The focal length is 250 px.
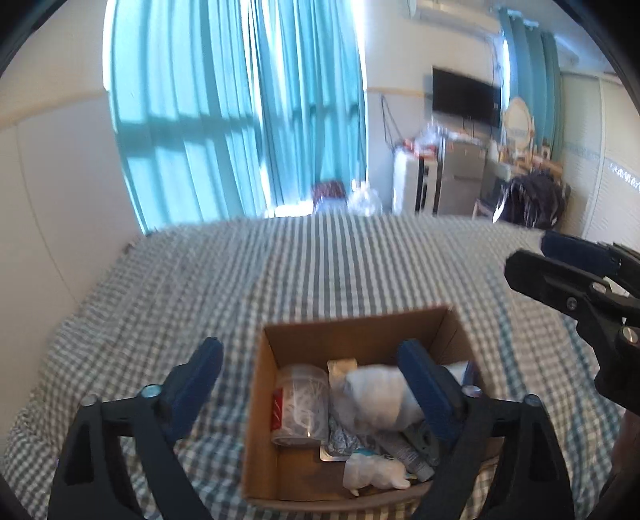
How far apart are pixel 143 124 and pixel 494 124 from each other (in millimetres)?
2565

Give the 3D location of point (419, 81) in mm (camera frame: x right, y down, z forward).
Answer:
(907, -1617, 1434)

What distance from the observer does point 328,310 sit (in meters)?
0.387

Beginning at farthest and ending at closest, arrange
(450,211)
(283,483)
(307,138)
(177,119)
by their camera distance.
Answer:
(307,138) > (450,211) > (177,119) > (283,483)

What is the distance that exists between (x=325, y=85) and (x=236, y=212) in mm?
1393

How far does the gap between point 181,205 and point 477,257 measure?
1.094 m

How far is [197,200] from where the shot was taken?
1038 mm

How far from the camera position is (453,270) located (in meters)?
0.424

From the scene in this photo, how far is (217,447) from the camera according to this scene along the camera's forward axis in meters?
0.224

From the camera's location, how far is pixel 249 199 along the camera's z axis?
172.0 centimetres

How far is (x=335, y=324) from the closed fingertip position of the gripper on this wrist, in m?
0.131

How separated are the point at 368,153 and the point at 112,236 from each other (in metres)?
1.990

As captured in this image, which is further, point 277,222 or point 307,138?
point 307,138

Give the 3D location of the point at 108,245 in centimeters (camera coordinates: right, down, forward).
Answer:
(-55.4, -7.9, 50.3)

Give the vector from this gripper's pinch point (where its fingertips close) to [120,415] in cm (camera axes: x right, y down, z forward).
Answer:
(-6.4, 1.3, -7.6)

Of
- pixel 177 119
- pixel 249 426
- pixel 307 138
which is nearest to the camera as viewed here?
pixel 249 426

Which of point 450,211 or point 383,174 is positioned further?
point 383,174

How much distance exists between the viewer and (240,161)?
1.520 meters

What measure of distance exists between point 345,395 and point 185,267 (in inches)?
16.88

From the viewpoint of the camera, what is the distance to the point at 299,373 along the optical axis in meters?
0.258

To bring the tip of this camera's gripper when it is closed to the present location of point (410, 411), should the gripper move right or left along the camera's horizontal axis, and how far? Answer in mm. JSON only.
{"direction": "right", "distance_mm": 94}

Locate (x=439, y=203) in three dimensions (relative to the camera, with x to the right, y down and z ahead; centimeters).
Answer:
(102.3, -55.9, 170.5)

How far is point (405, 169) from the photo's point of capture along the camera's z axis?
62.79 inches

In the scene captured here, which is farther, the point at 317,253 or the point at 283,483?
the point at 317,253

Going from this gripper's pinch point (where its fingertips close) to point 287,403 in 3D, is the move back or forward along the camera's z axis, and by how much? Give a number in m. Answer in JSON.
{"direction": "forward", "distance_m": 0.101}

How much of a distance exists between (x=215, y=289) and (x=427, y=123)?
2.136 meters

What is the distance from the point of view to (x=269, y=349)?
10.49 inches
